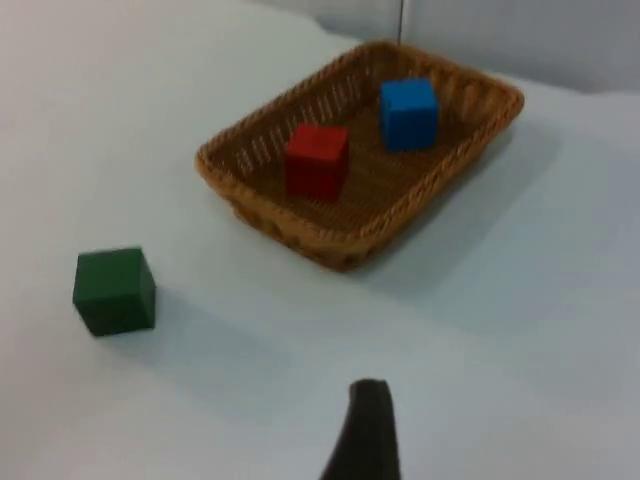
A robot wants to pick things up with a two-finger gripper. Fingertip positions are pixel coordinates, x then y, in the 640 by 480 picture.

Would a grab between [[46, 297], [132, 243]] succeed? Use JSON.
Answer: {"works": false, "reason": "slips"}

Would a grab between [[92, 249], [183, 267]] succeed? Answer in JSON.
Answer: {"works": false, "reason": "slips"}

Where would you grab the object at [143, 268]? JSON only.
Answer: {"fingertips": [[91, 338], [159, 268]]}

